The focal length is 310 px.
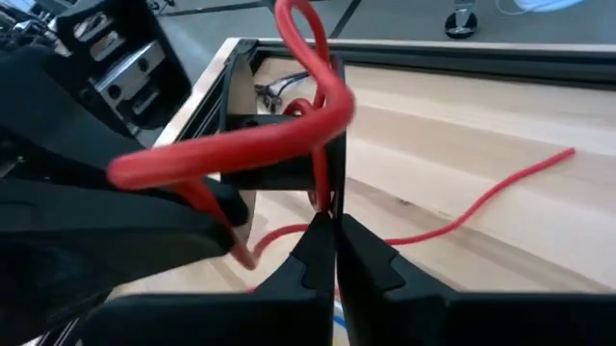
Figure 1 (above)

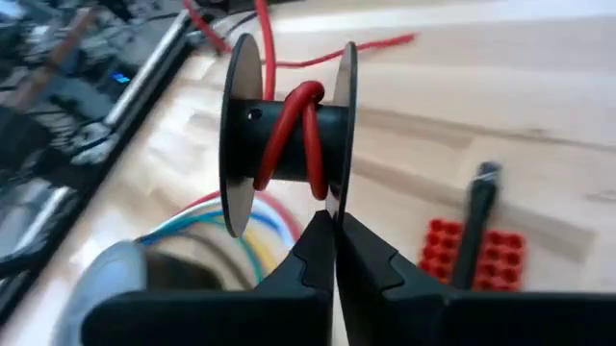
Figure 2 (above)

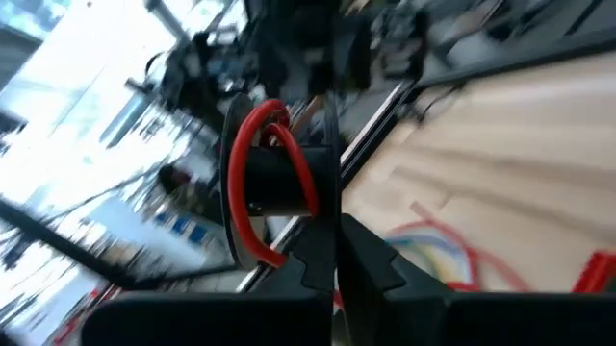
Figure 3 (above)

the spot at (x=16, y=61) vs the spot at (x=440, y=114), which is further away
The spot at (x=16, y=61).
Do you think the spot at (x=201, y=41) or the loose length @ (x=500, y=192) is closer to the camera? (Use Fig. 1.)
The loose length @ (x=500, y=192).
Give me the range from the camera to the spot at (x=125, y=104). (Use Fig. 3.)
360.3 centimetres.
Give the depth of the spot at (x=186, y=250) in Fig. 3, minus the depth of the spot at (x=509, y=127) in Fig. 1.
422.6 centimetres.
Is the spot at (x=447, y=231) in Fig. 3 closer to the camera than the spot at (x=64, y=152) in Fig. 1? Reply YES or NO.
NO.
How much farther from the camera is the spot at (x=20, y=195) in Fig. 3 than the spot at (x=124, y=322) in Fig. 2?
349.2 centimetres.
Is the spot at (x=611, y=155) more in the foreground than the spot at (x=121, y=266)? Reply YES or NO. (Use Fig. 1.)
NO.
